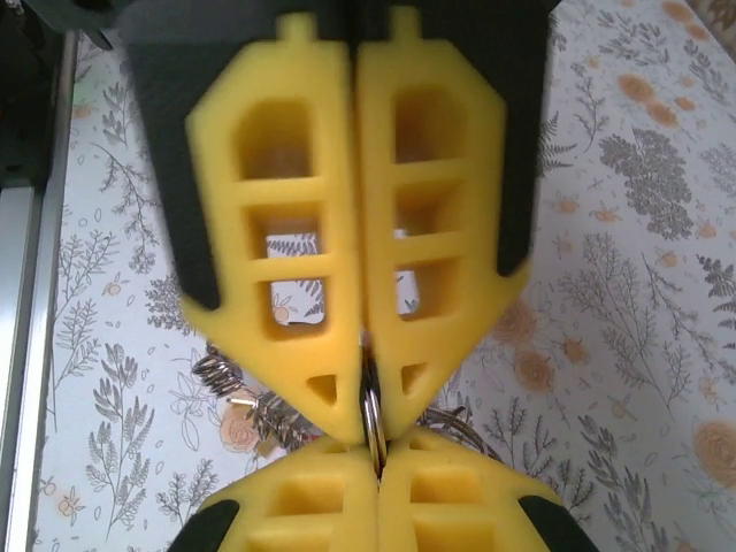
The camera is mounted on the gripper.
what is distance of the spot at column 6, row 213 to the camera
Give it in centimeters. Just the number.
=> 32.1
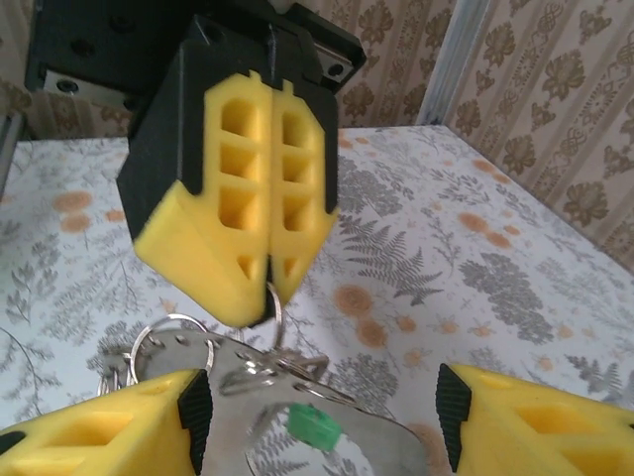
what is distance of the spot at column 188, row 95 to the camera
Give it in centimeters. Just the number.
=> 9.0
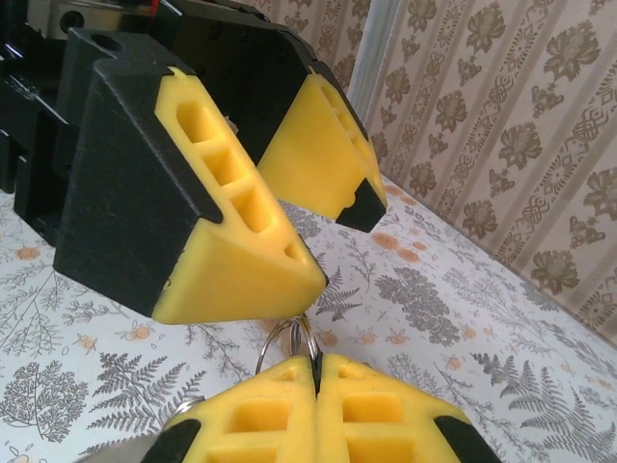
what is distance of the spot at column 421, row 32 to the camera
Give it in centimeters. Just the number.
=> 68.9
